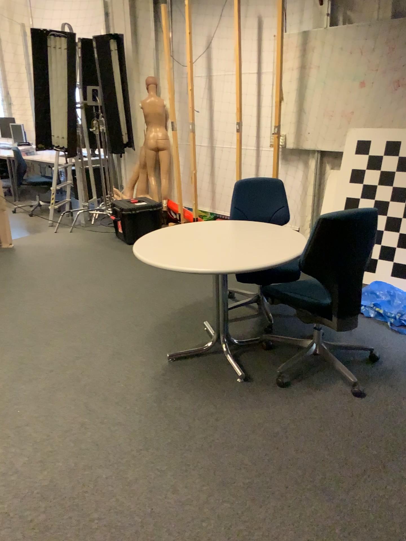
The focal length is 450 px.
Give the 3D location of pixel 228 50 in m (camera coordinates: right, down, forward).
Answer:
(0.27, -2.18, 4.58)

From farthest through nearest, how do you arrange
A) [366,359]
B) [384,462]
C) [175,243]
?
[366,359]
[175,243]
[384,462]

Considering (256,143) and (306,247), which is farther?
(256,143)

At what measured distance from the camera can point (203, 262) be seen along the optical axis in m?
2.21

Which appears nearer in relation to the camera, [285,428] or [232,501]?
[232,501]

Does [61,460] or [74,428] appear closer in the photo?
[61,460]

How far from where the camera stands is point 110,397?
239 cm

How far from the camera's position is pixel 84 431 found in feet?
7.05

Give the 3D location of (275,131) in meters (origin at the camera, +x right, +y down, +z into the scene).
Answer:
(0.68, -1.25, 4.22)

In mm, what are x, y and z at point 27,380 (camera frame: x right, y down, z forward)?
(-992, 658, 2553)

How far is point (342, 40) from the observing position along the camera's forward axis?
379 centimetres

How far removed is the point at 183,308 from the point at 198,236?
35.6 inches

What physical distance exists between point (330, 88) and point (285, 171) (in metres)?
0.86

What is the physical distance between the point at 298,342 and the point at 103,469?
1453 millimetres

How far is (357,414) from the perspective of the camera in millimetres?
2223

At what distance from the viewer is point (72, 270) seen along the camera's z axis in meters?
4.20

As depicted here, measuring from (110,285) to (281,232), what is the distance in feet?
5.73

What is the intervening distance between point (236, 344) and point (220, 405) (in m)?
0.67

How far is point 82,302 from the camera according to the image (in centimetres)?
354

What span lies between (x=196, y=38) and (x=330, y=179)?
219cm

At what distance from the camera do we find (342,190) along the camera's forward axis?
12.9 feet

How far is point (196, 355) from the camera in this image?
2768 mm

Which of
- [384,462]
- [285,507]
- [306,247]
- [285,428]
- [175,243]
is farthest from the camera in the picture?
[175,243]
